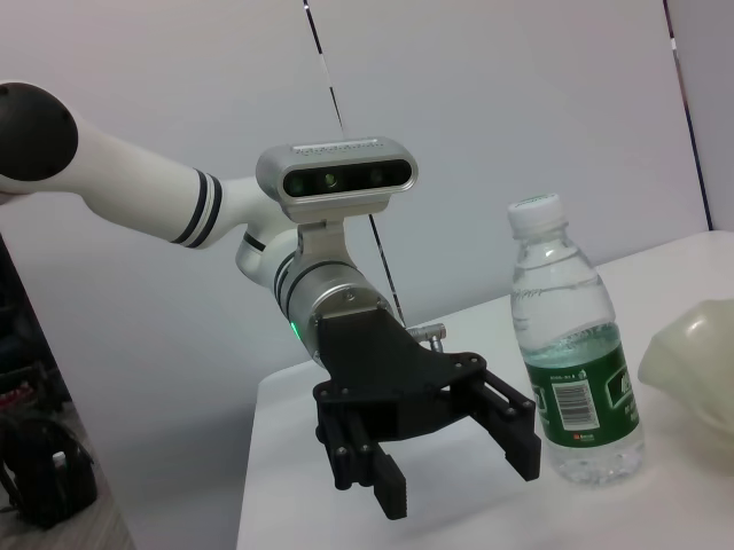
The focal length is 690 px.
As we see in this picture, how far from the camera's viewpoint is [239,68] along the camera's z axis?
80.3cm

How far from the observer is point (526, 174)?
85.7cm

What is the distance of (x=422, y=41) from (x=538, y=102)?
157 millimetres

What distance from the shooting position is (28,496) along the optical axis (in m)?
2.443

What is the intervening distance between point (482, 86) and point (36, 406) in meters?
2.677

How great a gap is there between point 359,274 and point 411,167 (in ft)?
0.286

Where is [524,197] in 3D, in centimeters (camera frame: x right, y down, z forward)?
(18.6, -9.8, 86.3)

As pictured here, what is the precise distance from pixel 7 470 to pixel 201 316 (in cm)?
219.0

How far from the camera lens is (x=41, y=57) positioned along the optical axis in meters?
0.776

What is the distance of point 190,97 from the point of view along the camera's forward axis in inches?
31.64

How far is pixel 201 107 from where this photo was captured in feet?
2.648

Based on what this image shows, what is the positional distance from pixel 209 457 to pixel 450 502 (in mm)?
482

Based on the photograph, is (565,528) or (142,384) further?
(142,384)

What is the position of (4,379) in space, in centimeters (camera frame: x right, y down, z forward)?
(-150.7, 42.1, 285.0)

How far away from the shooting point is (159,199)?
0.502 m

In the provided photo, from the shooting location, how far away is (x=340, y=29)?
2.635 ft

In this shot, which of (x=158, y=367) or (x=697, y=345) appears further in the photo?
(x=158, y=367)

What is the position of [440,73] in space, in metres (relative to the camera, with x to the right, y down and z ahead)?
(0.078, -0.239, 0.822)

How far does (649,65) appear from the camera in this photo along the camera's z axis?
2.740 feet

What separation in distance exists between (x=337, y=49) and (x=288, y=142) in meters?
0.121

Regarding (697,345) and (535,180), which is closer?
(697,345)

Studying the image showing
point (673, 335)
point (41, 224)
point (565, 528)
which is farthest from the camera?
point (41, 224)

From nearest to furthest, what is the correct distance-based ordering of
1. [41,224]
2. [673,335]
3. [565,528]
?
[565,528]
[673,335]
[41,224]
